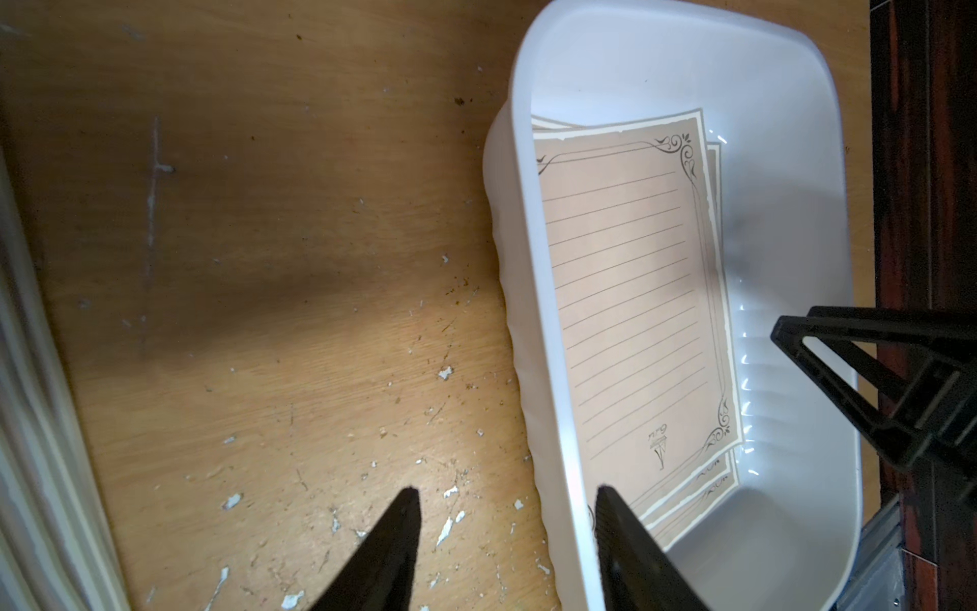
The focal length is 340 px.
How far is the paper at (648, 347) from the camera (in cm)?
22.6
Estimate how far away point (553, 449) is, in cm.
14.0
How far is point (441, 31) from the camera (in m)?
0.173
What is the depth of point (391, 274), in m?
0.167
